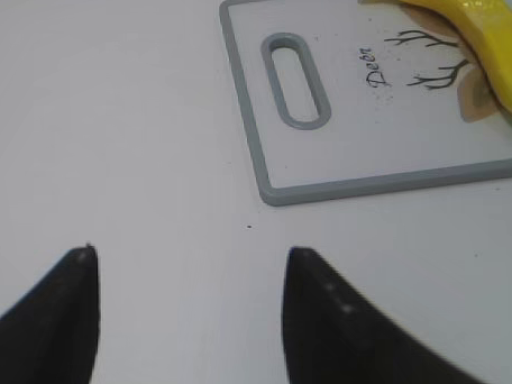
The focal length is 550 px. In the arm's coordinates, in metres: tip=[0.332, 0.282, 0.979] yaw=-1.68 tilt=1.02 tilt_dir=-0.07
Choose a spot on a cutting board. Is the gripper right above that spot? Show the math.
Cutting board: at (365, 98)
Where the gripper would land: below the image
Gap right in the image: about 0.128 m
Gap up in the image: about 0.248 m
Image right, in the arm's axes = (cos(yaw), sin(yaw)) = (cos(-1.68), sin(-1.68)) = (-0.109, -0.994)
Image up, in the arm's axes = (-sin(yaw), cos(yaw)) = (0.994, -0.109)
Move = gap right * image right + gap up * image up = 0.128 * (-0.109, -0.994) + 0.248 * (0.994, -0.109) = (0.233, -0.154) m
New position = tip + move = (0.332, 0.282) + (0.233, -0.154) = (0.565, 0.128) m
Length of the move = sqrt(0.233^2 + (-0.154)^2) = 0.279 m
Lined up (within 0.02 m)? 0.279 >= 0.02, so no
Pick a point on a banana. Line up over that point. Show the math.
Banana: at (495, 33)
Where the gripper would land: below the image
Gap right in the image: about 0.224 m
Gap up in the image: about 0.281 m
Image right, in the arm's axes = (cos(yaw), sin(yaw)) = (cos(-1.68), sin(-1.68)) = (-0.109, -0.994)
Image up, in the arm's axes = (-sin(yaw), cos(yaw)) = (0.994, -0.109)
Move = gap right * image right + gap up * image up = 0.224 * (-0.109, -0.994) + 0.281 * (0.994, -0.109) = (0.255, -0.253) m
New position = tip + move = (0.332, 0.282) + (0.255, -0.253) = (0.587, 0.029) m
Length of the move = sqrt(0.255^2 + (-0.253)^2) = 0.359 m
Lined up to begin with (within 0.02 m)? 0.359 >= 0.02, so no
